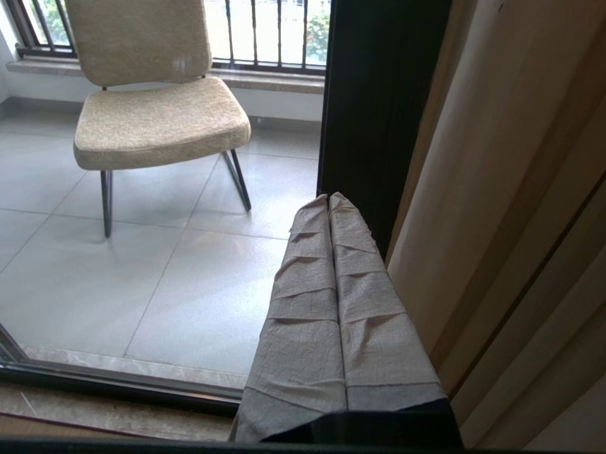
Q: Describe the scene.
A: A gripper with wrinkled grey coverings on its fingers points towards a glass door, with a tiled balcony beyond. A padded chair with thin metal legs stands on the balcony in front of a dark railing. Long curtains hang on the right side.
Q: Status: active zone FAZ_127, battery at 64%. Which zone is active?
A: FAZ_127
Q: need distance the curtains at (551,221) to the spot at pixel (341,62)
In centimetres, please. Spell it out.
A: Thirty centimetres.
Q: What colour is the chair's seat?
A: Beige
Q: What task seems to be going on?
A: The gripper is near a balcony door, perhaps to slide it, but no clear task is visible.
